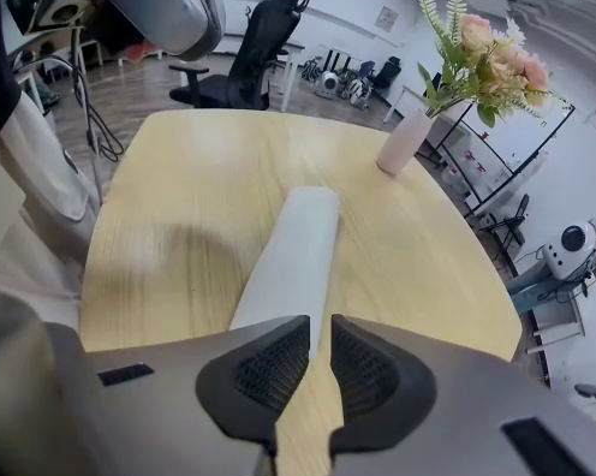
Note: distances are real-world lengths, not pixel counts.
The vector from the spot at 244,237 to the spot at 424,251 has a length of 25 cm.
The vector from the spot at 219,262 to the spot at 272,201 has a length of 9 cm.
The vector from the spot at 266,275 to the spot at 349,269 has a length of 9 cm.
Along the camera's viewing axis, the spot at 219,262 is 17 cm out.
In this image, the depth of the spot at 272,201 is roughly 22 cm.
Of the spot at 244,237 and the spot at 266,275, the more remote from the camera is the spot at 244,237.
